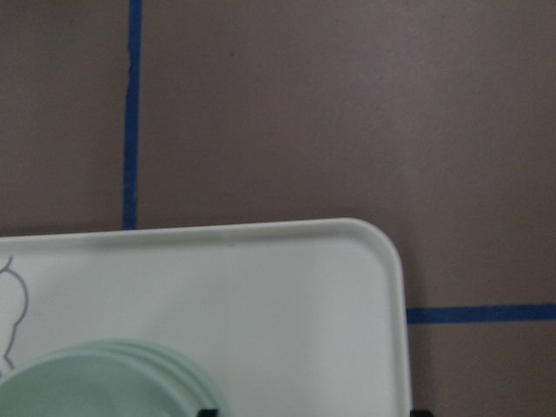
- When you look at this photo, can you tell me which of the two, the surface at <514, 336> or the surface at <250, 49>, is positioned farther away from the camera that took it?
- The surface at <250, 49>
- depth of the surface at <273, 340>
- 0.254 metres
- Distance from the surface at <177, 107> to the surface at <53, 317>?
- 0.167 metres
- What distance is the surface at <53, 317> from the camera at?
- 0.270 metres
